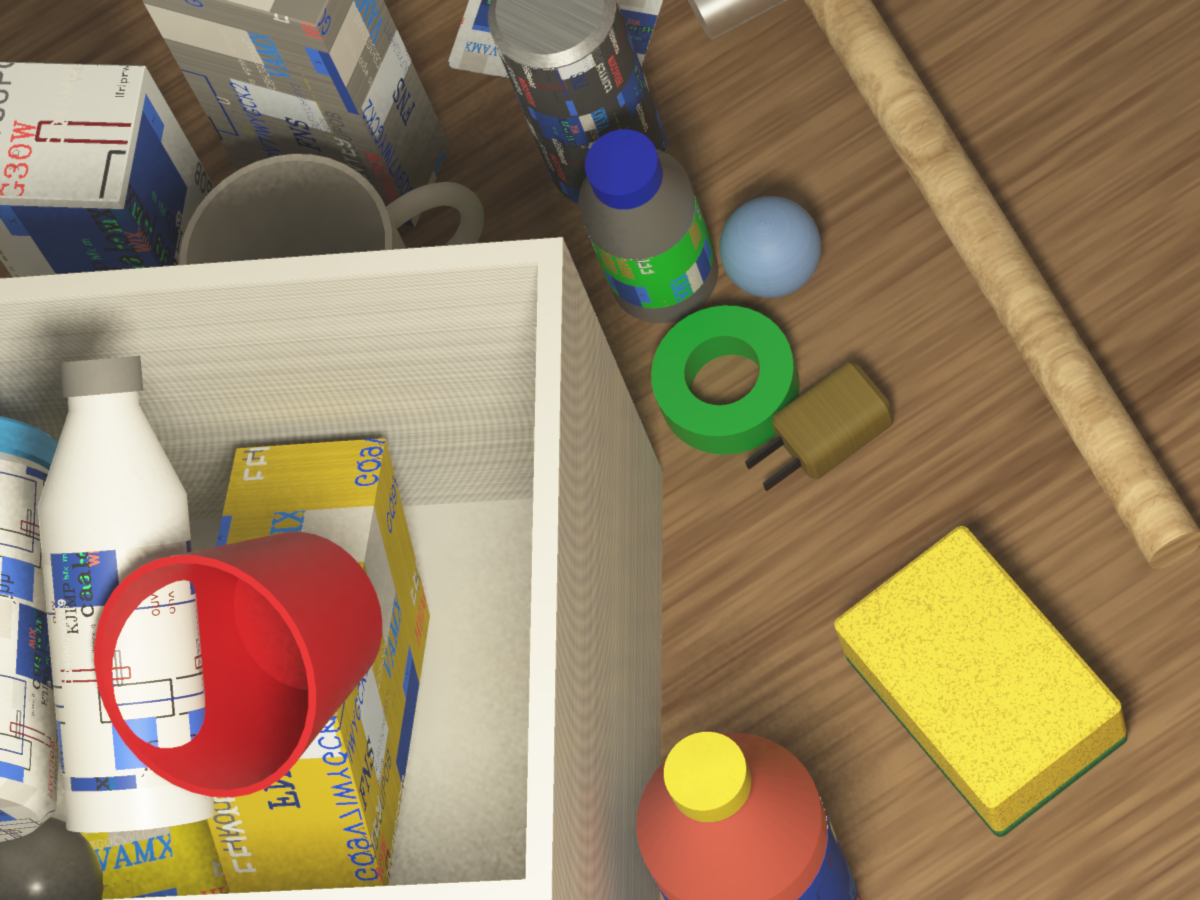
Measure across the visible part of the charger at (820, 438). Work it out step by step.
Real span ≈ 3.2 cm
Edge pixels: (794, 401), (839, 463)
Span in pixels = √((839 − 794)² + (463 − 401)²) = 77 px
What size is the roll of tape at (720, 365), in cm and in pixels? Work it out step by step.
Real span ≈ 6.3 cm
Edge pixels: (702, 310), (748, 450)
Span in pixels = √((748 − 702)² + (450 − 310)²) = 147 px
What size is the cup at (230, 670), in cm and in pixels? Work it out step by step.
Real span ≈ 10.6 cm
Edge pixels: (101, 698), (381, 639)
Span in pixels = √((381 − 101)² + (698 − 639)²) = 286 px
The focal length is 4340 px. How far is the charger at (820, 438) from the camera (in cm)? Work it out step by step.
Distance = focal length × real span / span in pixels = 4340 × 3.2 / 77 = 180.4 cm
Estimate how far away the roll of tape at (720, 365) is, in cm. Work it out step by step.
Distance = focal length × real span / span in pixels = 4340 × 6.3 / 147 = 186.0 cm
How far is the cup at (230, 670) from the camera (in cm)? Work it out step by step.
Distance = focal length × real span / span in pixels = 4340 × 10.6 / 286 = 160.9 cm
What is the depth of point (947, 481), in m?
1.790
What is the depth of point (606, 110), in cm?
179.5
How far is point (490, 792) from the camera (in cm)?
176.8
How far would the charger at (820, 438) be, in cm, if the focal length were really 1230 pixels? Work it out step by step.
Distance = focal length × real span / span in pixels = 1230 × 3.2 / 77 = 51.1 cm
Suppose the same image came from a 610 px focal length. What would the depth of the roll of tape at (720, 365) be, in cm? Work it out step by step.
Distance = focal length × real span / span in pixels = 610 × 6.3 / 147 = 26.1 cm
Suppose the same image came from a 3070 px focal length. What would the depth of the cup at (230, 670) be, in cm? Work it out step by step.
Distance = focal length × real span / span in pixels = 3070 × 10.6 / 286 = 113.8 cm
